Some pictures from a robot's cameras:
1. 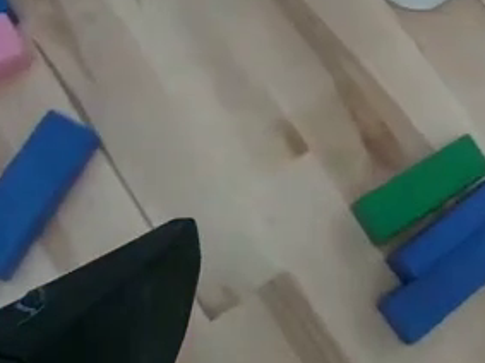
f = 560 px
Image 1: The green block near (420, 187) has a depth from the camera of 27cm.
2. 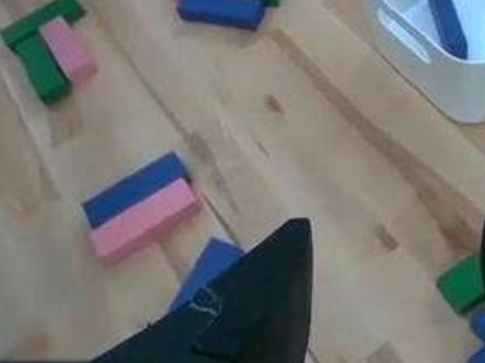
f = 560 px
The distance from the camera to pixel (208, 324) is 7cm.
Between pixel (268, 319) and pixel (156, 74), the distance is 44cm.
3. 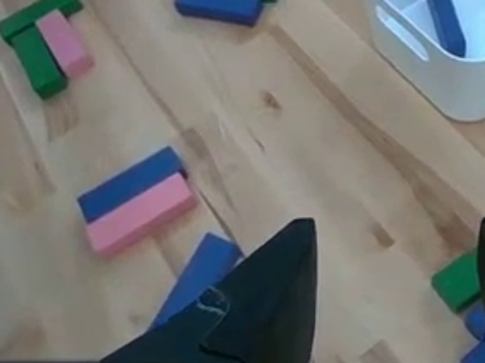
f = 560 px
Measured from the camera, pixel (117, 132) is 47cm away.
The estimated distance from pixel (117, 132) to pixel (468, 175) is 27cm.
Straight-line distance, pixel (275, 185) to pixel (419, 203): 10cm.
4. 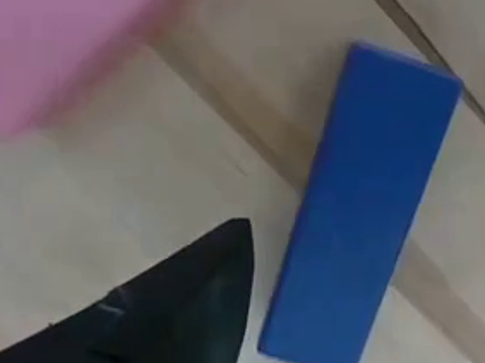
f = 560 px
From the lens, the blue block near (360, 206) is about 12cm away.
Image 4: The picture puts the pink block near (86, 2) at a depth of 12cm.
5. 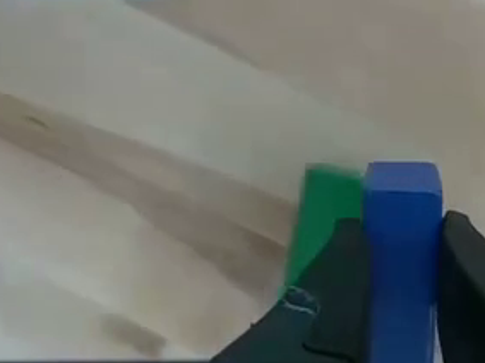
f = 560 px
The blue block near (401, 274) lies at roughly 10cm from the camera.
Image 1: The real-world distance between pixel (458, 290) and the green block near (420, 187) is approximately 5cm.
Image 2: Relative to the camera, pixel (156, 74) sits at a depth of 49cm.
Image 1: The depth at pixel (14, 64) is 29cm.
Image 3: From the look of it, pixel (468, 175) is 36cm from the camera.
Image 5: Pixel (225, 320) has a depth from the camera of 18cm.
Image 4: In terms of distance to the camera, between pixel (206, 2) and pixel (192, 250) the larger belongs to pixel (206, 2).
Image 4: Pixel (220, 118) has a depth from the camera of 13cm.
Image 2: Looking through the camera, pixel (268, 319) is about 7cm away.
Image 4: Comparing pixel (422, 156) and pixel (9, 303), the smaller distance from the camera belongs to pixel (422, 156).
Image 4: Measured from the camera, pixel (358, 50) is 11cm away.
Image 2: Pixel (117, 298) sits 40cm from the camera.
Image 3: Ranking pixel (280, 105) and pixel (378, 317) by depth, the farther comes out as pixel (280, 105).
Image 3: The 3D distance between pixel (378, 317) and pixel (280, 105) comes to 18cm.
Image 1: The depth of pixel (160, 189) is 29cm.
